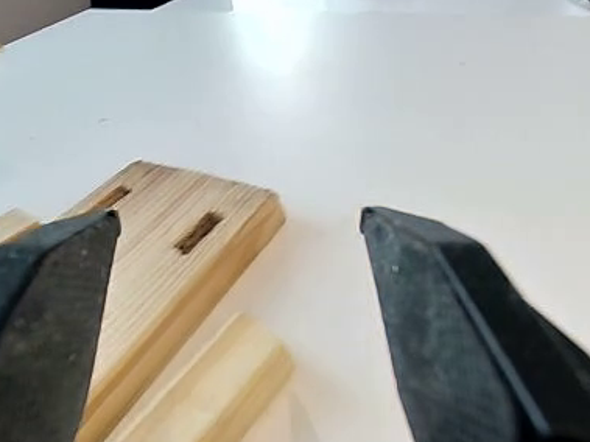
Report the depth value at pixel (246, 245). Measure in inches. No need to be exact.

11

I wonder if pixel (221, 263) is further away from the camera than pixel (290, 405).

yes

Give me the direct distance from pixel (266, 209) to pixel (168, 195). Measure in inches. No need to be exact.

3

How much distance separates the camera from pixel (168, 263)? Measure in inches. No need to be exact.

10

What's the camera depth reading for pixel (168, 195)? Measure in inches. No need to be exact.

12

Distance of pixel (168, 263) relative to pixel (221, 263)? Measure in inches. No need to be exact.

1

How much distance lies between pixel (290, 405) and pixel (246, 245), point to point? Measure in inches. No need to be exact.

4

